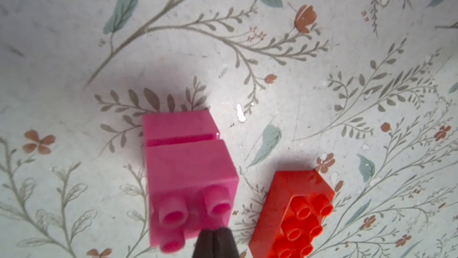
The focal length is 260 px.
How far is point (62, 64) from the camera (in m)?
0.10
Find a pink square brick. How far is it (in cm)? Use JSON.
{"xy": [189, 126], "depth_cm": 11.0}
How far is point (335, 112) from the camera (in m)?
0.15
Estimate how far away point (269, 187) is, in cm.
15.6
